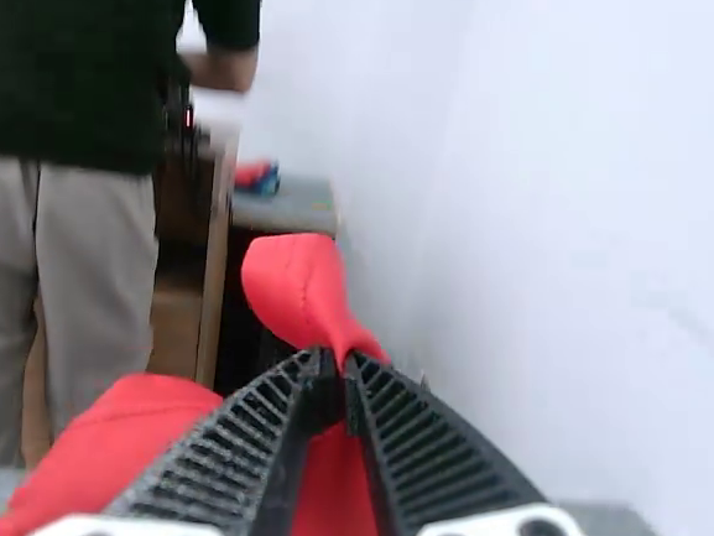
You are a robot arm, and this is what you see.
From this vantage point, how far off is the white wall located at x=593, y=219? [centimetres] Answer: 74
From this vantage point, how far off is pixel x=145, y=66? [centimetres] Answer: 74
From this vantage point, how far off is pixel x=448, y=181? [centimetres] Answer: 123
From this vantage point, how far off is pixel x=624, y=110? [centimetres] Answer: 69
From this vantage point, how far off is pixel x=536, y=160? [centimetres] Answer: 88
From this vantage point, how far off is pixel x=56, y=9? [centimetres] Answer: 66
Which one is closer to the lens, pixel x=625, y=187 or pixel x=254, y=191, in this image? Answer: pixel x=625, y=187
